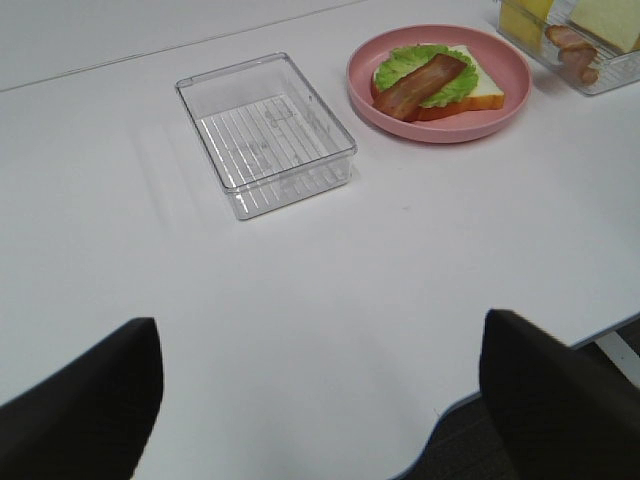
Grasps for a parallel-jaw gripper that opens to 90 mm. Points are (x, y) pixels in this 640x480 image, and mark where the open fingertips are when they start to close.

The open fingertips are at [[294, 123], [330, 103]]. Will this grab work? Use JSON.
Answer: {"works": true}

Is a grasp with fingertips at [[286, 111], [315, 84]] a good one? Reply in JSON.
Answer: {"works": true}

